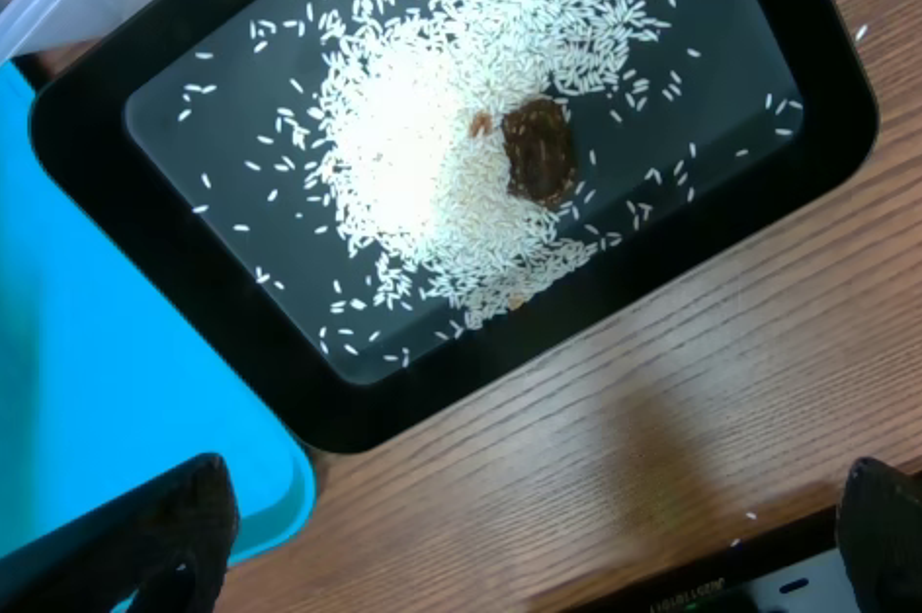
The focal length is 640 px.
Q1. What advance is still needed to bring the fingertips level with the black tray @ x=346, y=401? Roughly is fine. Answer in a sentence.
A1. The remaining forward travel before the fingers are even with the black tray @ x=346, y=401 is 7 inches.

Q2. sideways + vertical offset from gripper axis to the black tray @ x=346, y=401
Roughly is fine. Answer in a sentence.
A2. To center the black tray @ x=346, y=401 on the tool axis, the gripper moves 4 inches to the left and 5 inches down.

